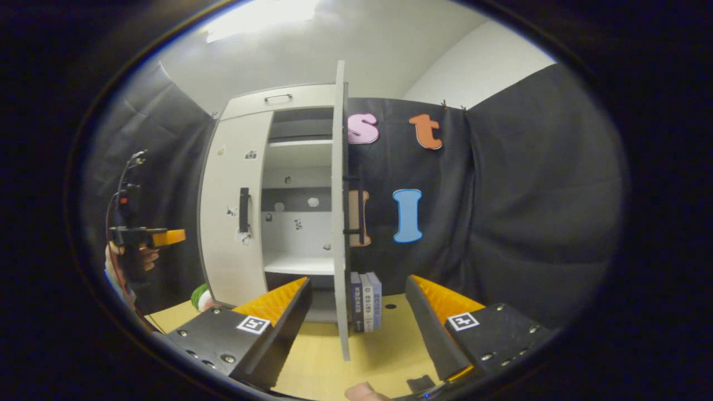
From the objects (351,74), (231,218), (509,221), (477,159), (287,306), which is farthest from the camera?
(351,74)

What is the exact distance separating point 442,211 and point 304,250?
0.691m

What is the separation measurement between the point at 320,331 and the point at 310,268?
1.172 ft

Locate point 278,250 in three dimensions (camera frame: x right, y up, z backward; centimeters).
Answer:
(-34.7, -22.7, -70.7)

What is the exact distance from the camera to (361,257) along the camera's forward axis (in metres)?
0.824

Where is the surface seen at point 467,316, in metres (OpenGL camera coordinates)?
(0.060, -0.069, -0.064)

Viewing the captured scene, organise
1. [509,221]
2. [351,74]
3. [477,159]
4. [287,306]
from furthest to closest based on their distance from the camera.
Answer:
[351,74] → [477,159] → [509,221] → [287,306]

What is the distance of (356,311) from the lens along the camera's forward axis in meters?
0.520

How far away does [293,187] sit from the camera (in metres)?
0.738

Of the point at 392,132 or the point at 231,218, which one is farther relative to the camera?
the point at 392,132

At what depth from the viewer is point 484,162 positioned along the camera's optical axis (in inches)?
29.88

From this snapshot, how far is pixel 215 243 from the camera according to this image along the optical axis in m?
0.425

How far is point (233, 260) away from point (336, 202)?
45.3 centimetres

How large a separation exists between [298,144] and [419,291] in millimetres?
531

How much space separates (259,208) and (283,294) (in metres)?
0.414

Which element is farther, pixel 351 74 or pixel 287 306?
pixel 351 74

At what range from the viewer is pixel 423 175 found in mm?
839

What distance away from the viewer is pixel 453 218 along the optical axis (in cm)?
82.4

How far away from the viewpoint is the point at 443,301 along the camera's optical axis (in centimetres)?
9.7

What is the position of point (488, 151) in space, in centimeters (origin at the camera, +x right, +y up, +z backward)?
(70.4, 32.7, -72.7)

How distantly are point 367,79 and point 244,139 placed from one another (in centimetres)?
184.7

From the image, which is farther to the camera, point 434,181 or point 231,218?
point 434,181

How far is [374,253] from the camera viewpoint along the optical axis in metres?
0.825
